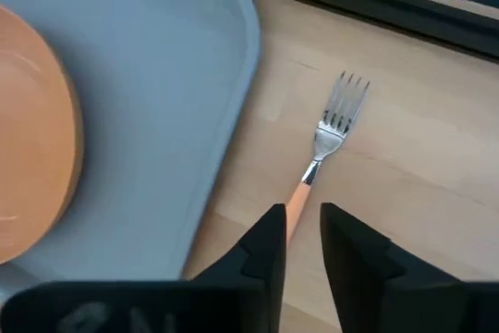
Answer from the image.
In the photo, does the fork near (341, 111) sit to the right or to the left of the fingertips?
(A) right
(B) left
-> A
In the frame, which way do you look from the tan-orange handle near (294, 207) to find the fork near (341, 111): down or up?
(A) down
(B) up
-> B
